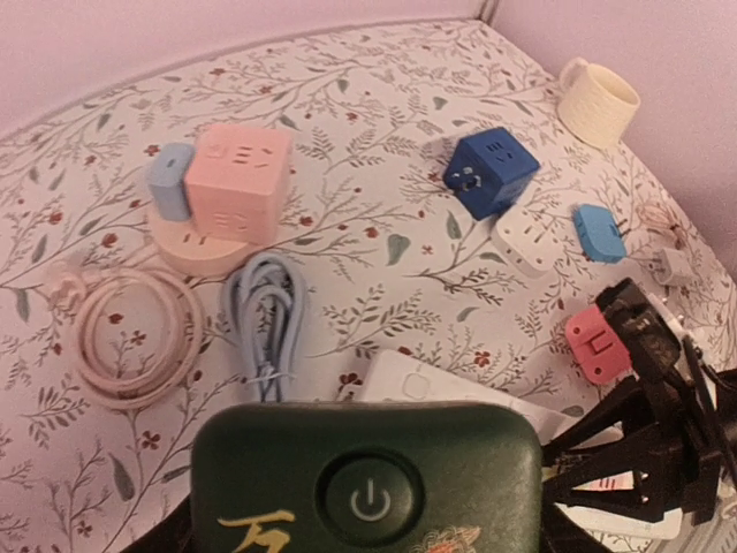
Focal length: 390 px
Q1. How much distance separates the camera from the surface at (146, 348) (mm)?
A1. 252 mm

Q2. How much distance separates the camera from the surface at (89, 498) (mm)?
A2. 191 mm

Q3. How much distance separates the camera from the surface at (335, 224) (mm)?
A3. 329 mm

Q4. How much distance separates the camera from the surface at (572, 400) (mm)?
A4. 283 mm

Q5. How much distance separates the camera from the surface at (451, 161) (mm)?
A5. 348 mm

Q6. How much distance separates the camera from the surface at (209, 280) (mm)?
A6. 286 mm

